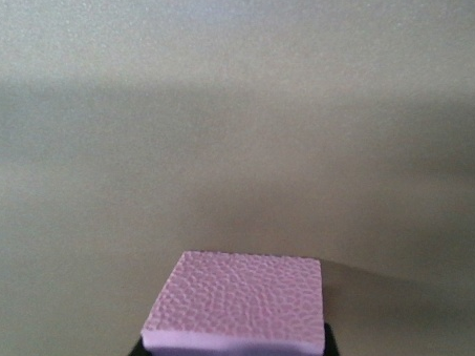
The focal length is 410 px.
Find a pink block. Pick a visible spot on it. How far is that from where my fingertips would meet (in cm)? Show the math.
Where the fingertips would meet: at (239, 355), depth ~ 16.4 cm
Pink block: at (233, 334), depth ~ 12.7 cm
Ahead = object depth - fingertip depth = 12.7 - 16.4 = -3.7 cm
Right of the fingertips ~ 0.0 cm
Down from the fingertips ~ -2.1 cm
Distance = sqrt(ahead**2 + right**2 + down**2) = sqrt((-3.7)**2 + 0.0**2 + (-2.1)**2) = 4.3 cm
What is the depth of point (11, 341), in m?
0.205
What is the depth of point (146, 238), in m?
0.179
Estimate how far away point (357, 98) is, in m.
0.152
